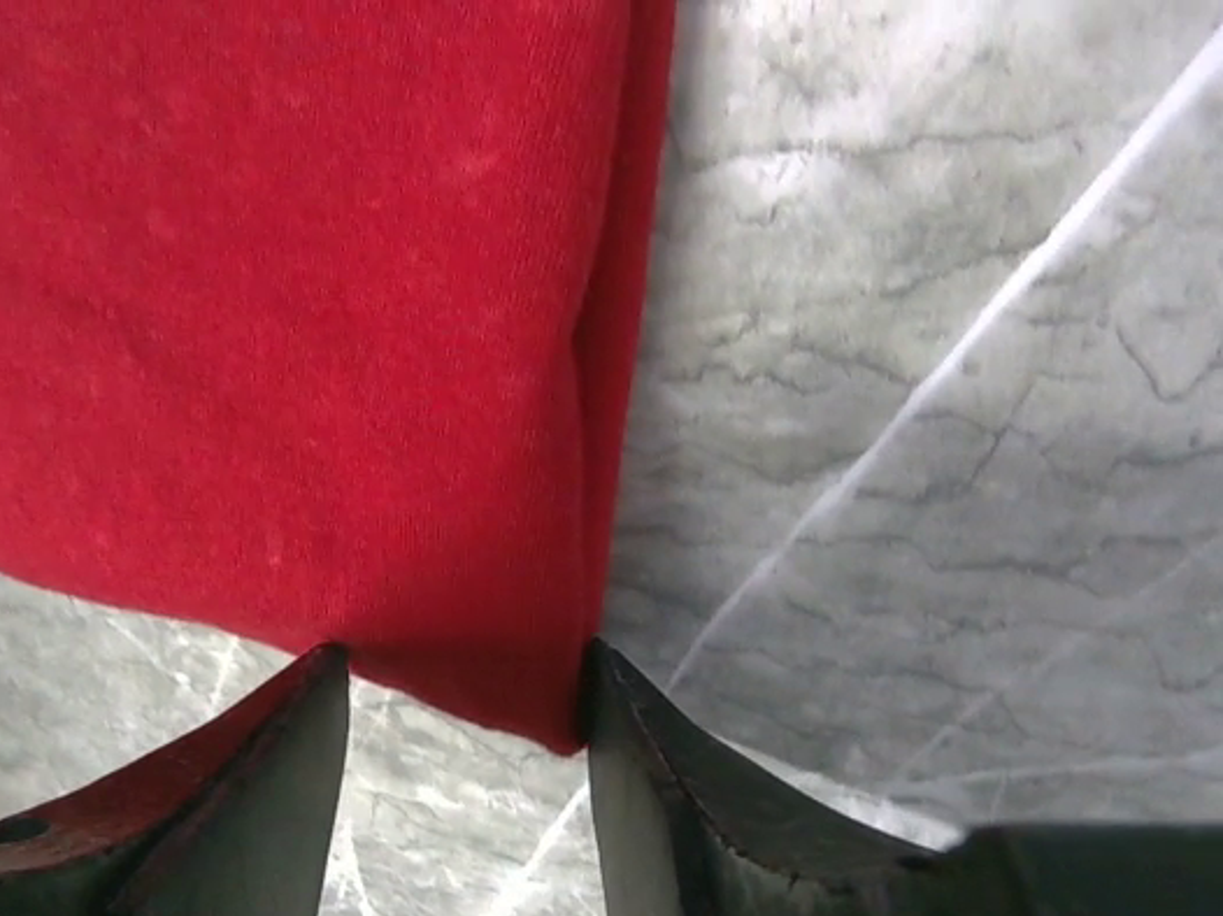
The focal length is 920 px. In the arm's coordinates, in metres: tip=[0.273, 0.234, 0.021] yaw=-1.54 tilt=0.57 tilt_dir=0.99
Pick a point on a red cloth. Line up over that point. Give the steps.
Red cloth: pixel (224, 315)
Where the gripper would land: (465, 666)
Error right in the picture ≈ -0.037 m
Error up in the picture ≈ 0.054 m
Picture right, in the arm's axes = (cos(yaw), sin(yaw)) = (cos(-1.54), sin(-1.54)) = (0.031, -1.000)
Picture up, in the arm's axes = (-sin(yaw), cos(yaw)) = (1.000, 0.031)
Move = error right · picture right + error up · picture up = -0.037 · (0.031, -1.000) + 0.054 · (1.000, 0.031) = (0.053, 0.039) m
Goal = tip + move = (0.273, 0.234) + (0.053, 0.039) = (0.326, 0.273) m
Distance to move = √(0.053² + 0.039²) = 0.066 m
Already lined up (within 0.02 m)? 0.066 ≥ 0.02, so no
